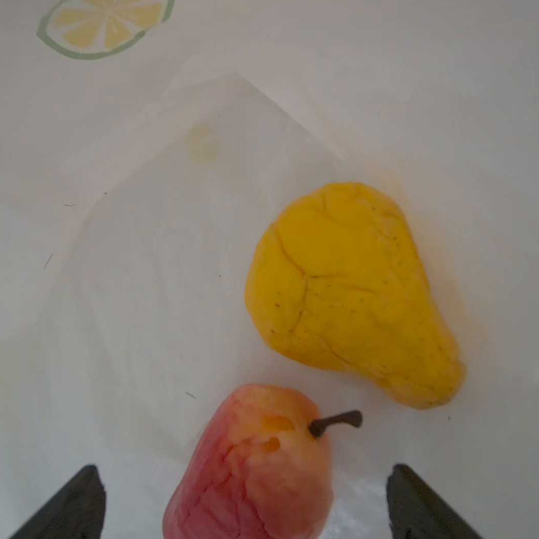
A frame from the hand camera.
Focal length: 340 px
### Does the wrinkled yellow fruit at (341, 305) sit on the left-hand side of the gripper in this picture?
no

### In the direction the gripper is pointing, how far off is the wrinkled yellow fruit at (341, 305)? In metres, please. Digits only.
0.048

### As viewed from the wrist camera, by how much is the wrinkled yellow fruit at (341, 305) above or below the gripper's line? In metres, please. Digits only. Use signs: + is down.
-0.025

